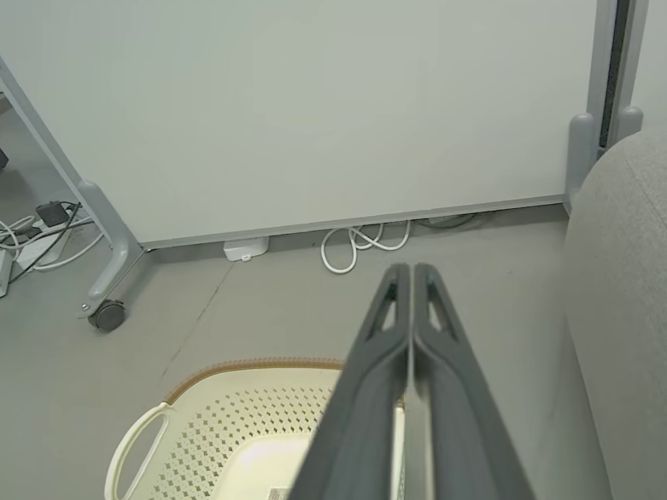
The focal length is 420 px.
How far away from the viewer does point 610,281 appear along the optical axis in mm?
328

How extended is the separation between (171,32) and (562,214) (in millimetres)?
781

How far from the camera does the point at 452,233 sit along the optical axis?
86.3cm

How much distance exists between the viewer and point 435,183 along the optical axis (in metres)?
0.778

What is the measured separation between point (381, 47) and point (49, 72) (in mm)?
561

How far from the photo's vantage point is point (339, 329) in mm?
748

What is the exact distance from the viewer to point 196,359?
2.594ft

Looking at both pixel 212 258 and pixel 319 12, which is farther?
pixel 212 258

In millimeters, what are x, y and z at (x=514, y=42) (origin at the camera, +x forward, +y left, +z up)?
(596, -271, 318)

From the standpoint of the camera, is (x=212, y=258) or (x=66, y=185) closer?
(x=212, y=258)

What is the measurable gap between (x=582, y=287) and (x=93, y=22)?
0.803m

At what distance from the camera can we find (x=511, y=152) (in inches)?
27.86

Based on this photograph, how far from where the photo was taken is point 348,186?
81.7cm

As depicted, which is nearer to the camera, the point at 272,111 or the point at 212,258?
the point at 272,111

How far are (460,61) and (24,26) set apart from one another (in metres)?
0.692

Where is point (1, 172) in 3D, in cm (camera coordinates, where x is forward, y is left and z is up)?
(204.1, 142.3, 33.4)

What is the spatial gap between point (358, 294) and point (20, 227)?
44.04 inches

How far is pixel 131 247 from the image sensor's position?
100.0 cm

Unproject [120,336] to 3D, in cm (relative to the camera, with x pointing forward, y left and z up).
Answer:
(89.8, 41.1, -17.1)

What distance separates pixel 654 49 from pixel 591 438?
584 millimetres

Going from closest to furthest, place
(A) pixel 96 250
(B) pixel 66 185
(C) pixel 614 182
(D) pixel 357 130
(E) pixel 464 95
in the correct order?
(C) pixel 614 182, (E) pixel 464 95, (D) pixel 357 130, (A) pixel 96 250, (B) pixel 66 185

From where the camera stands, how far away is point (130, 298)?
0.989 meters

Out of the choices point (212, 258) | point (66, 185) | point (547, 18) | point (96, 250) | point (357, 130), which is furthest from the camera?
point (66, 185)
